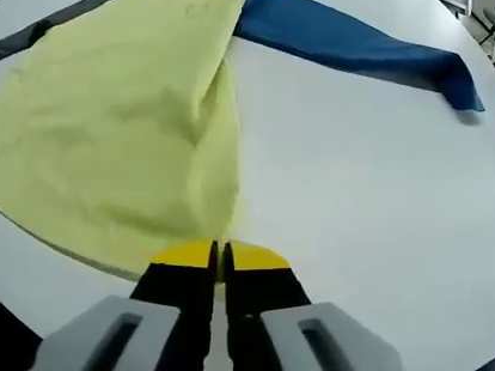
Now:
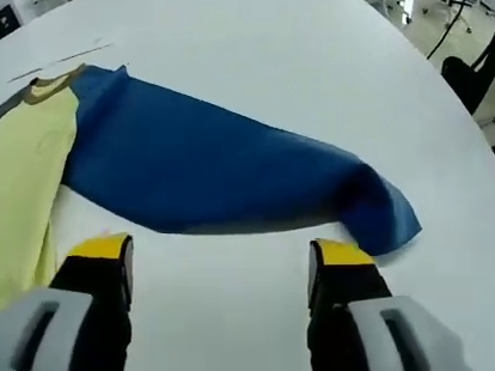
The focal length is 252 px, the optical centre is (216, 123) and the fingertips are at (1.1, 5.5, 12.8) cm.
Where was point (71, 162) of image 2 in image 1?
[241, 22]
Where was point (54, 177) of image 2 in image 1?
[228, 26]
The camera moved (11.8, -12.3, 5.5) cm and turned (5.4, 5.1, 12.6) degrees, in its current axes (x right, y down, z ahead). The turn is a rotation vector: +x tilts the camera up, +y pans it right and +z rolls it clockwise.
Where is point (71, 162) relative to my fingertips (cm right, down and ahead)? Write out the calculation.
In image 1: (241, 22)
Lens distortion: too large to triangulate
Depth by eye ≈ 20.9 cm
Right of the camera ≈ -13.8 cm
Down from the camera ≈ 3.7 cm
From the fingertips = (right, down, depth) − fingertips = (-13.8, 3.7, 20.9) − (1.1, 5.5, 12.8) = (-14.9, -1.8, 8.1) cm
Between the fingers? no
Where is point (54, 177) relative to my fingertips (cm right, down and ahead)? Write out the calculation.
In image 1: (228, 26)
Lens distortion: too large to triangulate
Depth by eye ≈ 19.1 cm
Right of the camera ≈ -14.8 cm
Down from the camera ≈ 4.9 cm
From the fingertips = (right, down, depth) − fingertips = (-14.8, 4.9, 19.1) − (1.1, 5.5, 12.8) = (-15.9, -0.6, 6.3) cm
Between the fingers? no
